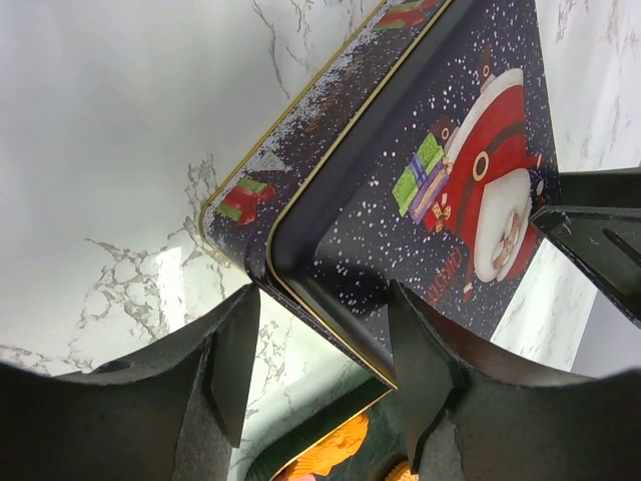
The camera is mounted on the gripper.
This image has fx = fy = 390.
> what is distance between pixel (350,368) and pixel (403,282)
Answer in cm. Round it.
14 centimetres.
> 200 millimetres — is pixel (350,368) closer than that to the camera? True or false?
False.
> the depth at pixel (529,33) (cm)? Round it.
18 centimetres.
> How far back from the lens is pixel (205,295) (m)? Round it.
0.18 metres.
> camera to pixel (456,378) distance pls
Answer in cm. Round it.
7 centimetres.
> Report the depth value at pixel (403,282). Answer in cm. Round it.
16 centimetres.
